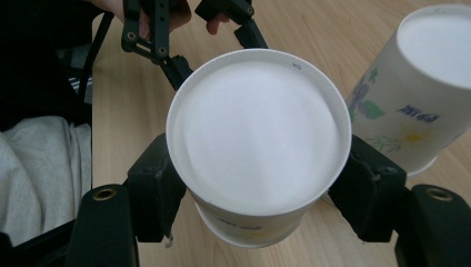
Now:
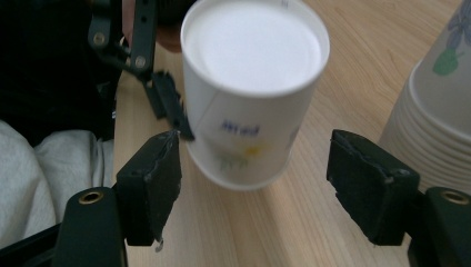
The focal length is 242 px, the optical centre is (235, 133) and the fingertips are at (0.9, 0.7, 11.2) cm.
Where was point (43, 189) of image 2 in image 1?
[24, 178]
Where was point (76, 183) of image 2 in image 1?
[55, 170]
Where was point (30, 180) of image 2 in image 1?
[8, 170]
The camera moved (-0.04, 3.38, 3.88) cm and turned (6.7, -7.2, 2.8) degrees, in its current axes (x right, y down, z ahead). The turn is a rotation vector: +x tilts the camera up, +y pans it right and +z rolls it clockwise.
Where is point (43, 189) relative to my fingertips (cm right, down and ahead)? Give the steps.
Same point in image 1: (24, 178)
Lens distortion: small
Corrected for the turn = (24, 178) rotated by (-6.7, 7.2, -2.8) degrees = (70, 211)
Parallax in x = 70 - 43 = 27 px
Pixels from centre = 70 - 235 = -165 px
Depth = (focal length * move right - pixels from centre * move ahead) / parallax = (242 * (-0.04) - (-165) * 3.88) / 27 = (-9.68 - (-640.2)) / 27 = 630.52 / 27 = 23.4 cm
Right of the camera: about -18.7 cm
Down from the camera: about 5.5 cm
Offset = (right, down, depth) - fingertips = (-18.7, 5.5, 23.4) - (0.9, 0.7, 11.2) = (-19.6, 4.8, 12.2) cm
Between the fingers? no
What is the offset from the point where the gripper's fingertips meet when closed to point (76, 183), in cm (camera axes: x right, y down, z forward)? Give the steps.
Same point in image 1: (55, 170)
Lens distortion: small
Corrected for the turn = (55, 170) rotated by (-6.7, 7.2, -2.8) degrees = (97, 203)
Parallax in x = 97 - 76 = 21 px
Pixels from centre = 97 - 235 = -138 px
Depth = (focal length * move right - pixels from centre * move ahead) / parallax = (242 * (-0.04) - (-138) * 3.88) / 21 = (-9.68 - (-535.44)) / 21 = 525.76 / 21 = 25.0 cm
Right of the camera: about -16.6 cm
Down from the camera: about 5.2 cm
Offset = (right, down, depth) - fingertips = (-16.6, 5.2, 25.0) - (0.9, 0.7, 11.2) = (-17.5, 4.5, 13.8) cm
Between the fingers? no
